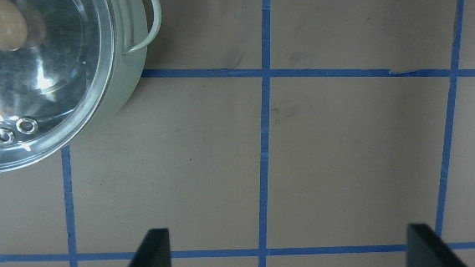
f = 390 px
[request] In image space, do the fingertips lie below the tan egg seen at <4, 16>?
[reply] yes
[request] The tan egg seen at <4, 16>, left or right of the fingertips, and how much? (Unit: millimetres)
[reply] 250 millimetres left
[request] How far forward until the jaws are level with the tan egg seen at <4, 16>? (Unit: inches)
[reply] about 8.4 inches
